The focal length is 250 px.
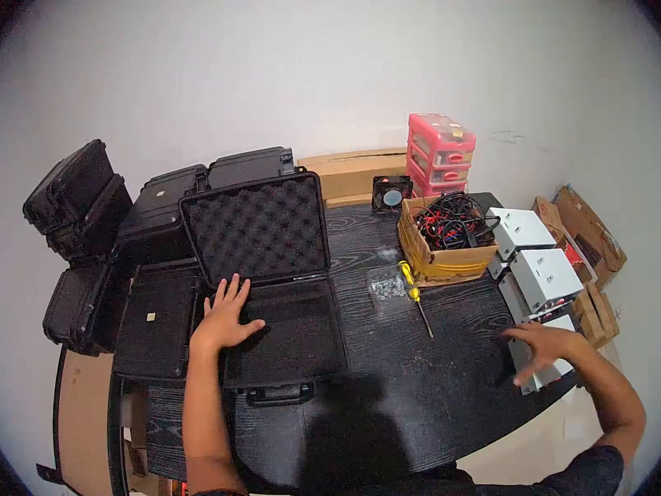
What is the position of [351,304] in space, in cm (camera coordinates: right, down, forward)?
(5.0, 13.4, 59.4)

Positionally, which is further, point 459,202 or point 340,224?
point 340,224

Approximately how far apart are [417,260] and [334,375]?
0.322m

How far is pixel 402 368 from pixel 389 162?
0.898 m

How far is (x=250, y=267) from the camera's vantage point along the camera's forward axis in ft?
1.690

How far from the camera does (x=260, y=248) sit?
0.496 metres

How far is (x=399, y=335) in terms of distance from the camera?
527 millimetres

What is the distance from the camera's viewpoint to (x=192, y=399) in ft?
1.049

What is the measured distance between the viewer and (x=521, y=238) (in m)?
0.506

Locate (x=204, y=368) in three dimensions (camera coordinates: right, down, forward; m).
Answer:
(-0.208, 0.199, 0.346)

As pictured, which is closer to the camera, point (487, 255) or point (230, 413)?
point (230, 413)

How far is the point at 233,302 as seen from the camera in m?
0.462

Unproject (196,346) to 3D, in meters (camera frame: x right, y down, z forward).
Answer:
(-0.223, 0.162, 0.355)

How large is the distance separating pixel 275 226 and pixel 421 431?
1.642 ft

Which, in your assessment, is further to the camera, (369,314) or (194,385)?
(369,314)

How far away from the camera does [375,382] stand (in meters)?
0.460

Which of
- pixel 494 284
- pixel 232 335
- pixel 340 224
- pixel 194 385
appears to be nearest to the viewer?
pixel 194 385

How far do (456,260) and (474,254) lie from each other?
0.051 meters

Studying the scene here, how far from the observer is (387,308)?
57.5cm

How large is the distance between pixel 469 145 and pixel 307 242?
0.498 metres

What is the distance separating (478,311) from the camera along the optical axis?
54.0 cm

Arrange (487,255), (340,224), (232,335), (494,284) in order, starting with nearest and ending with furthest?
1. (232,335)
2. (487,255)
3. (494,284)
4. (340,224)

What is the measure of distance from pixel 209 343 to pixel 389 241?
0.545m
